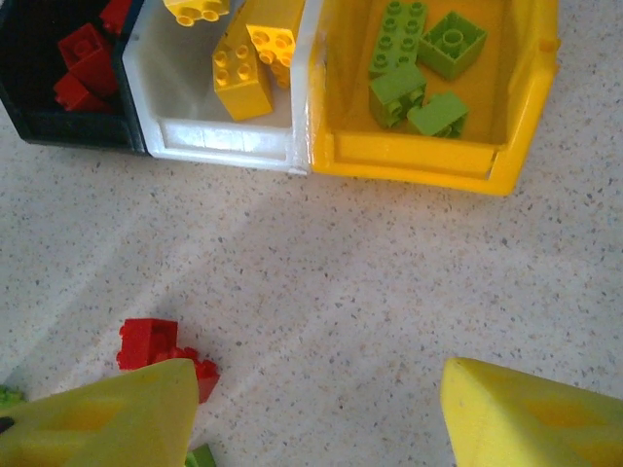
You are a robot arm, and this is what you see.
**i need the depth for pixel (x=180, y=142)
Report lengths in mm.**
260 millimeters

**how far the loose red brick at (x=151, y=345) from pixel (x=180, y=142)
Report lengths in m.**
0.135 meters

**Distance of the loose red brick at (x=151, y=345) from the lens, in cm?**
23.3 centimeters

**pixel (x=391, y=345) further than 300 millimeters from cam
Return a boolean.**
false

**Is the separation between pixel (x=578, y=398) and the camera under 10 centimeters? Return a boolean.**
true

